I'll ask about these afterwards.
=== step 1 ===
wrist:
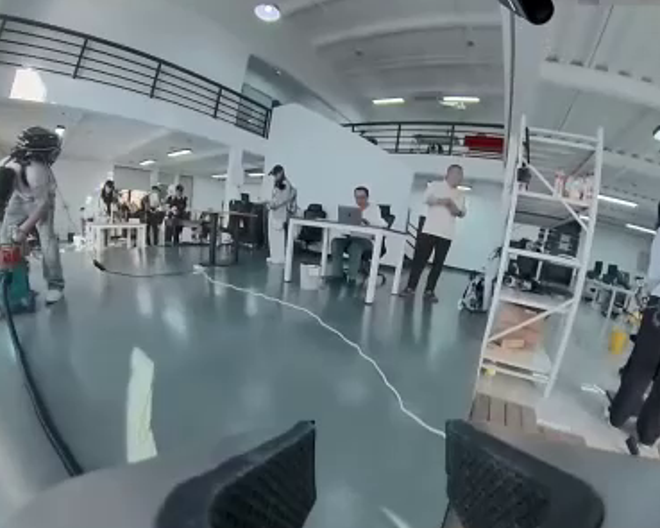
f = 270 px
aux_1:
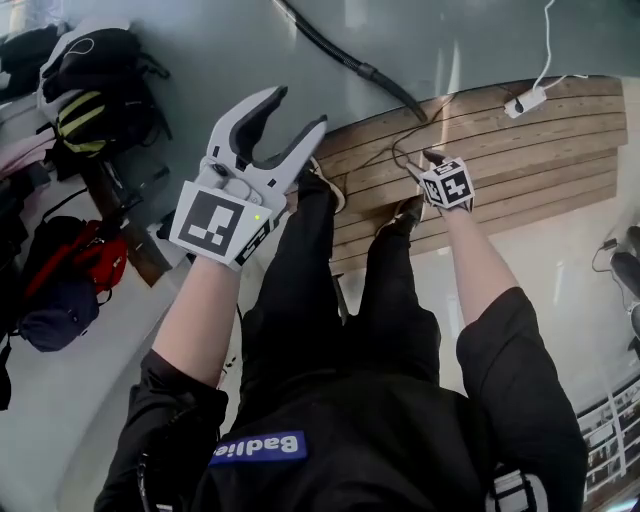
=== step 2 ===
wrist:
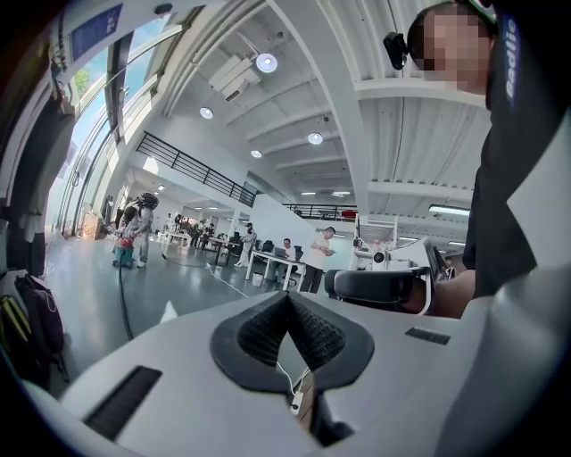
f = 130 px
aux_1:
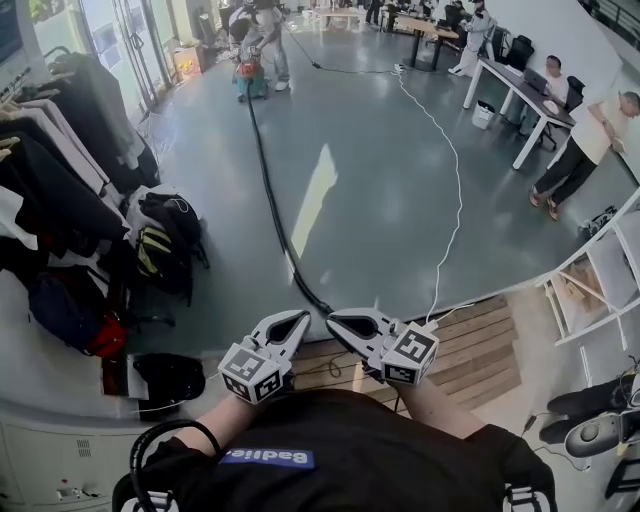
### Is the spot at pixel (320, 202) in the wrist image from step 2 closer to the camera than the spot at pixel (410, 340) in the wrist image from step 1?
no

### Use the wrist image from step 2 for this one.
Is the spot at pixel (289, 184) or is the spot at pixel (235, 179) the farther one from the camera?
the spot at pixel (289, 184)

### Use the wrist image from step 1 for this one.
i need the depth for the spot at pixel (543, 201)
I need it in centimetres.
about 166 cm

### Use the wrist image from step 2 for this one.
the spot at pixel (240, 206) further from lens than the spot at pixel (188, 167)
yes

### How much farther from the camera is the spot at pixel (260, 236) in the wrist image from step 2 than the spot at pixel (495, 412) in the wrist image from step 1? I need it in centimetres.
567 cm

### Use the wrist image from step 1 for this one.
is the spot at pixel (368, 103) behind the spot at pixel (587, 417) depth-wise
yes

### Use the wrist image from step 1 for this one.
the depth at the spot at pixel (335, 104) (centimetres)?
about 885 cm

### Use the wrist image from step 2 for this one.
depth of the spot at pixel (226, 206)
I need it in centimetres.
about 669 cm

